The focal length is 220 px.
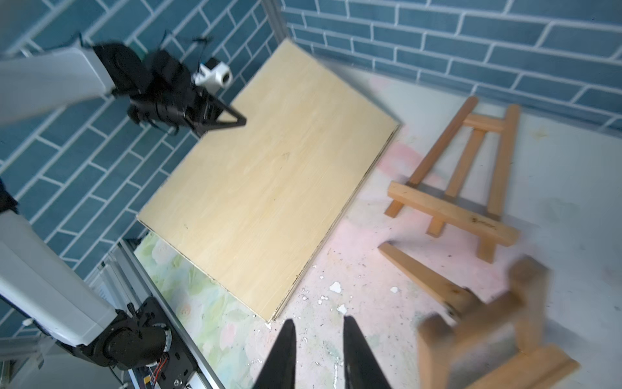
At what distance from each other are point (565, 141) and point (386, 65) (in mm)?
395

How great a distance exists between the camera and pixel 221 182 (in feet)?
1.338

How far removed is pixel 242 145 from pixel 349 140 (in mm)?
221

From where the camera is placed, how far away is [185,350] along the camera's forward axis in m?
0.425

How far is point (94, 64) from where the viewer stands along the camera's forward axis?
286 mm

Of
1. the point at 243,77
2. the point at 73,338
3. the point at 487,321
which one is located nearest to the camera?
the point at 487,321

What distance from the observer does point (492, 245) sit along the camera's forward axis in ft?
1.108

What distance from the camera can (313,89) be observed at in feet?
1.545

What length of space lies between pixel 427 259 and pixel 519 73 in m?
0.379

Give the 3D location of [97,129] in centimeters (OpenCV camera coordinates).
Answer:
(-45.3, -14.1, 45.7)

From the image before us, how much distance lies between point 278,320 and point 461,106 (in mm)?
556

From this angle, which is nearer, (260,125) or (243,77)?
(260,125)

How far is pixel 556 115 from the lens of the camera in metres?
0.414

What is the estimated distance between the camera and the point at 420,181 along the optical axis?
16.40 inches

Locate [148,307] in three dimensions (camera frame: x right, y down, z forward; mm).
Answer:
(-367, 219, 482)

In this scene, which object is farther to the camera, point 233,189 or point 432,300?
point 233,189

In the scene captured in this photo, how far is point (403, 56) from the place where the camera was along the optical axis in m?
0.531

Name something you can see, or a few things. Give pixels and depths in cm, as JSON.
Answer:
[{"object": "flat easel", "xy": [451, 209], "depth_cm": 35.0}]
